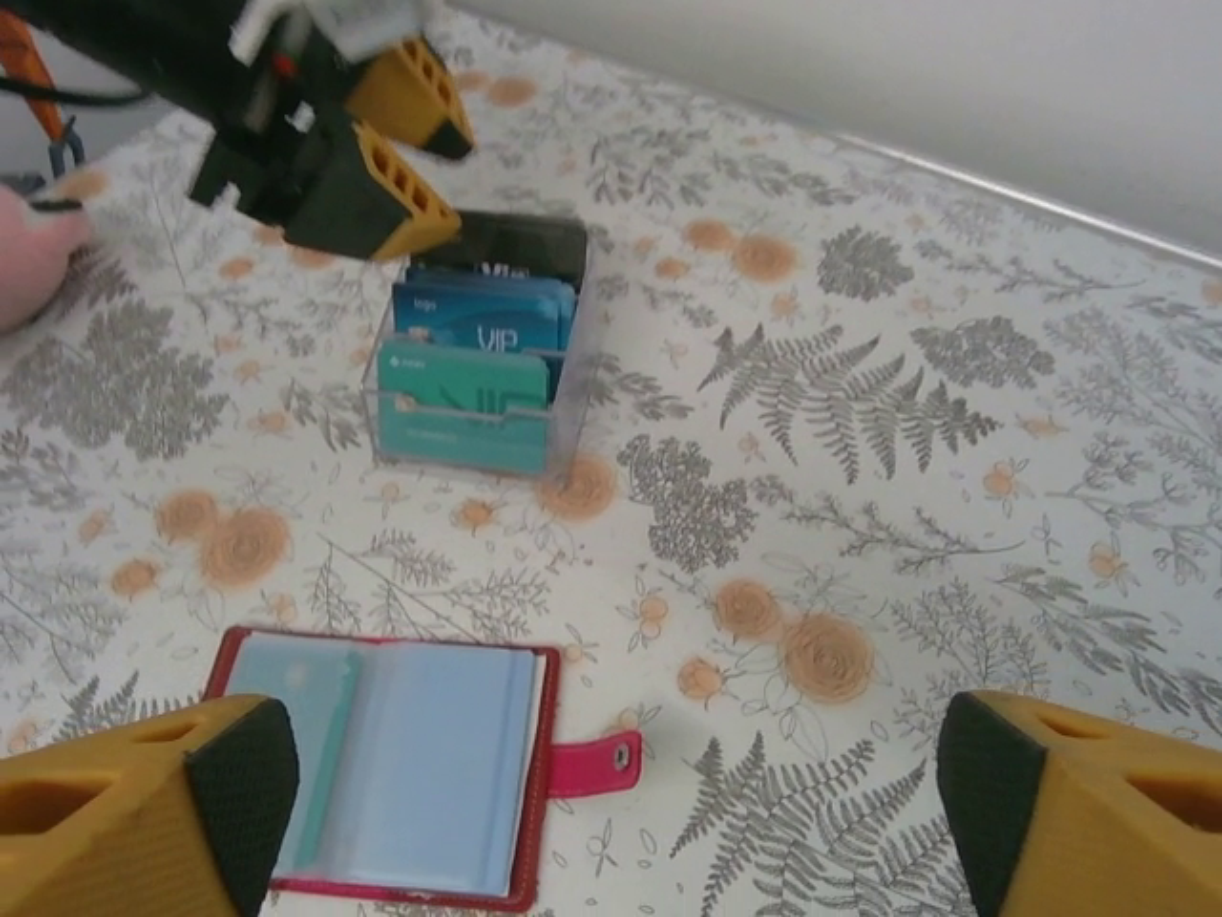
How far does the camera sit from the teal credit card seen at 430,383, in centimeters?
37.9
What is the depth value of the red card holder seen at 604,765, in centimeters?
29.9
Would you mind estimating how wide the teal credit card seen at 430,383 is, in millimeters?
60
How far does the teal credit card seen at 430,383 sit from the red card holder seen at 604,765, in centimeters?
20.0
